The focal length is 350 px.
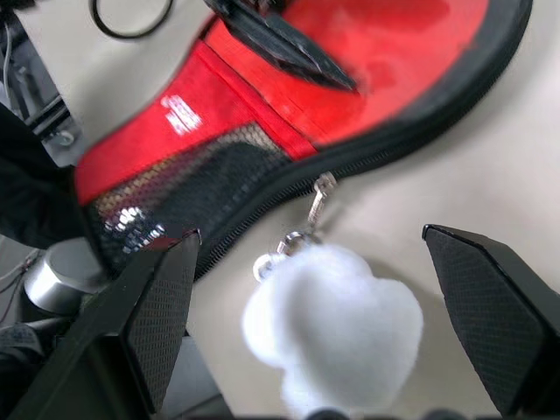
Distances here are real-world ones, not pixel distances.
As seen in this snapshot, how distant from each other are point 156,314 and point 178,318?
0.58 inches

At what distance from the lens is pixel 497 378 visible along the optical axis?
7.1cm

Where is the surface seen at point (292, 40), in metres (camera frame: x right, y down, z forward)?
(0.008, -0.074, 0.150)

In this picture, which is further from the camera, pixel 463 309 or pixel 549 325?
pixel 463 309

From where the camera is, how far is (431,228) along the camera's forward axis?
10.4 centimetres

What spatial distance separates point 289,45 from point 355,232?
0.088m

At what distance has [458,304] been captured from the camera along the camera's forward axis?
0.086 metres

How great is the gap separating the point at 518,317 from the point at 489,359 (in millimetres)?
14

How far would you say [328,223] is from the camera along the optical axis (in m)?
0.159

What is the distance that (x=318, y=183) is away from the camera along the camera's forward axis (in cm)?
15.8

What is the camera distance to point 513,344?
0.216ft

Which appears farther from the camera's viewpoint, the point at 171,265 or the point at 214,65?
the point at 214,65

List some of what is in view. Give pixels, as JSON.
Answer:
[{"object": "white fluffy pom-pom", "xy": [337, 306]}]

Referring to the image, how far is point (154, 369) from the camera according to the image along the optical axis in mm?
68

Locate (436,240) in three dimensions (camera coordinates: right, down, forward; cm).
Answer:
(4.7, 0.9, 10.1)

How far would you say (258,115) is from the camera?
0.570ft

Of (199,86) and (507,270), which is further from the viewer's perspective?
(199,86)
